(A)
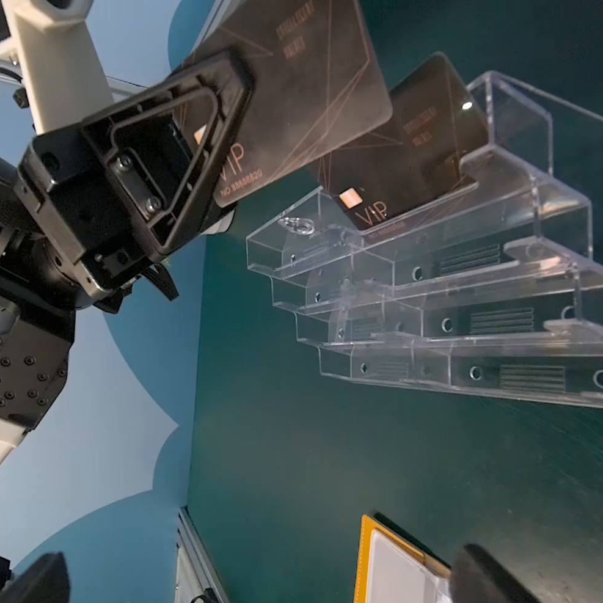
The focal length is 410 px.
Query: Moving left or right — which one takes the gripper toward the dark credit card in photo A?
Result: right
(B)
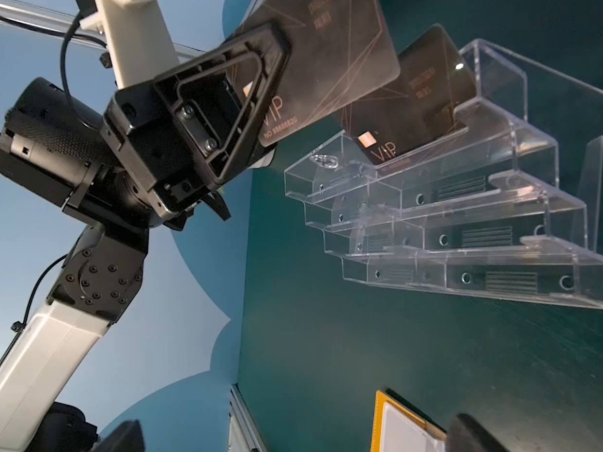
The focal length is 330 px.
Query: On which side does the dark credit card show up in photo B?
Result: right
